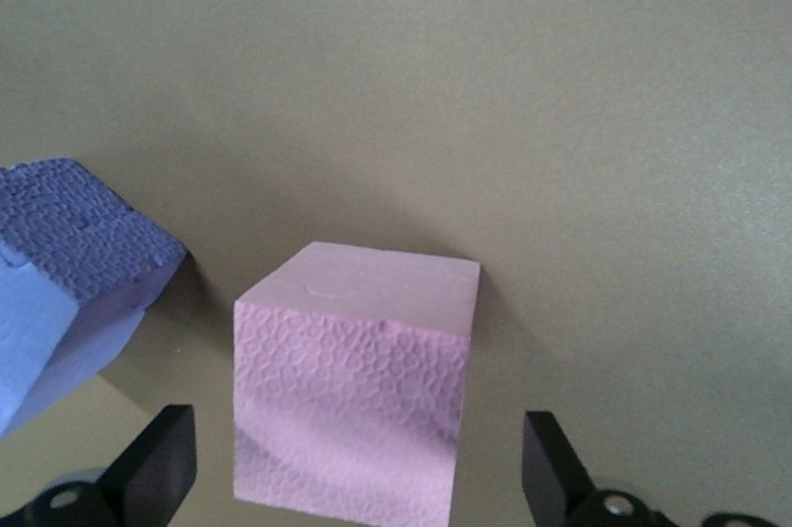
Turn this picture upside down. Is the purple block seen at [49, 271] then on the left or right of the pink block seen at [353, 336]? right
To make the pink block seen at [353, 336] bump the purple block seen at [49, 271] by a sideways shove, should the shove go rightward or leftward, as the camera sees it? leftward
